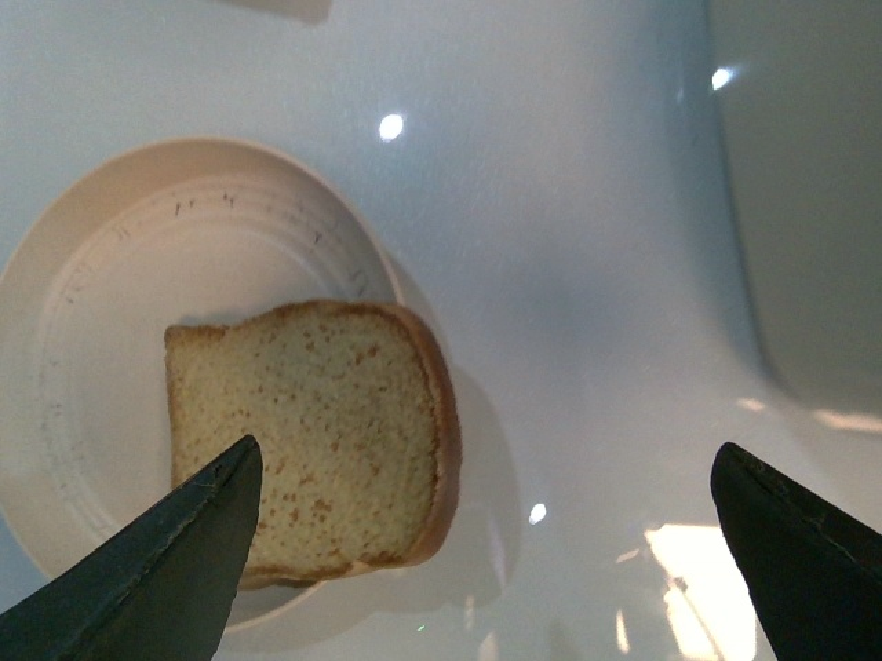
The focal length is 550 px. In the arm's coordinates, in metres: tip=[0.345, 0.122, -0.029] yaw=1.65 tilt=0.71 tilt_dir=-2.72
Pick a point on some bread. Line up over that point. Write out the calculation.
Bread: at (341, 391)
Going straight down, the gripper lands at: (549, 432)
Error right in the picture ~ -0.073 m
Error up in the picture ~ 0.015 m
Picture right, in the arm's axes = (cos(yaw), sin(yaw)) = (cos(1.65), sin(1.65)) = (-0.079, 0.997)
Picture up, in the arm's axes = (-sin(yaw), cos(yaw)) = (-0.997, -0.079)
Move = error right * picture right + error up * picture up = -0.073 * (-0.079, 0.997) + 0.015 * (-0.997, -0.079) = (-0.009, -0.074) m
New position = tip + move = (0.345, 0.122) + (-0.009, -0.074) = (0.336, 0.048) m
Distance to move = sqrt((-0.009)**2 + (-0.074)**2) = 0.075 m
Lined up before moving (within 0.02 m)? 0.075 >= 0.02, so no
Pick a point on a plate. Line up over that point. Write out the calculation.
Plate: at (190, 230)
Going straight down, the gripper lands at: (549, 432)
Error right in the picture ~ -0.177 m
Error up in the picture ~ 0.096 m
Picture right, in the arm's axes = (cos(yaw), sin(yaw)) = (cos(1.65), sin(1.65)) = (-0.079, 0.997)
Picture up, in the arm's axes = (-sin(yaw), cos(yaw)) = (-0.997, -0.079)
Move = error right * picture right + error up * picture up = -0.177 * (-0.079, 0.997) + 0.096 * (-0.997, -0.079) = (-0.082, -0.184) m
New position = tip + move = (0.345, 0.122) + (-0.082, -0.184) = (0.263, -0.062) m
Distance to move = sqrt((-0.082)**2 + (-0.184)**2) = 0.201 m
Lined up before moving (within 0.02 m)? 0.201 >= 0.02, so no
